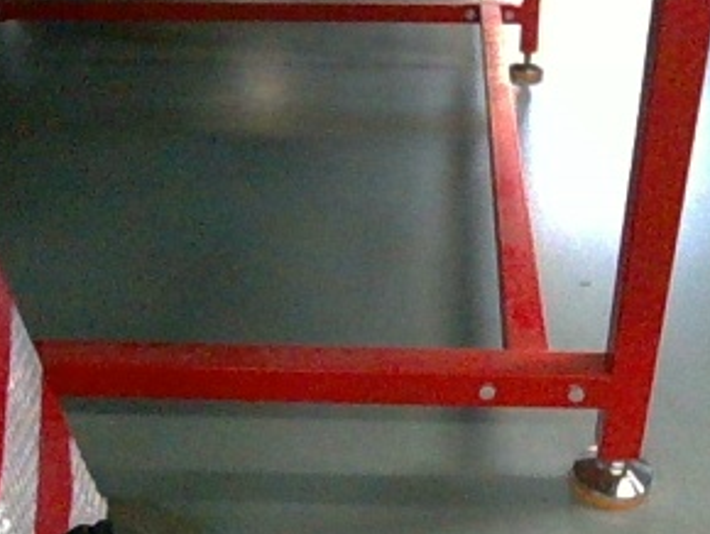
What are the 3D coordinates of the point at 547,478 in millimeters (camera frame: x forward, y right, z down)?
(937, 187, 206)

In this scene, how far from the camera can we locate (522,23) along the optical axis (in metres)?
2.236

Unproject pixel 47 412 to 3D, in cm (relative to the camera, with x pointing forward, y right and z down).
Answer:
(68.2, -20.9, 10.0)

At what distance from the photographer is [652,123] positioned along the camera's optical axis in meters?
0.774

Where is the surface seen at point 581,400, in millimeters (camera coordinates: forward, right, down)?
(891, 209, 123)

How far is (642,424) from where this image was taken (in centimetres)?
90.0

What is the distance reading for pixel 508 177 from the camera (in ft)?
4.281

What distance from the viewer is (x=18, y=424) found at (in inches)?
24.68

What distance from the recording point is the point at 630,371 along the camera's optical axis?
0.875m

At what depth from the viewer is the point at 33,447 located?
640 millimetres

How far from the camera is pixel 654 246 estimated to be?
82.5 centimetres

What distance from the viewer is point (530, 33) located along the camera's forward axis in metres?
2.228
